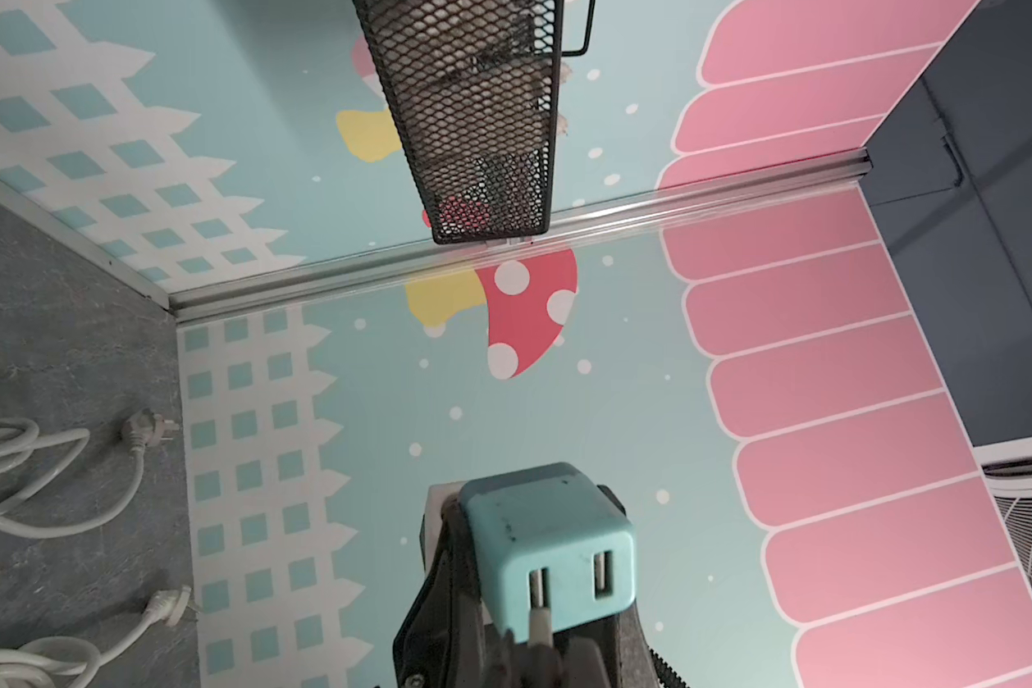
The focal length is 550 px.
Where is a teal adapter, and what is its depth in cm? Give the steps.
Location: (551, 533)
Edges: (478, 565), (633, 528)
Size in the image = sqrt((633 - 478)^2 + (565 - 528)^2) = 159 px
Physical size: about 4.2 cm
Distance = focal length * physical size / size in the image = 550 * 4.2 / 159 = 14.5 cm
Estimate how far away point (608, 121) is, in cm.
60.5
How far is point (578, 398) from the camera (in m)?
0.705
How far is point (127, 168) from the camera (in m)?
0.497
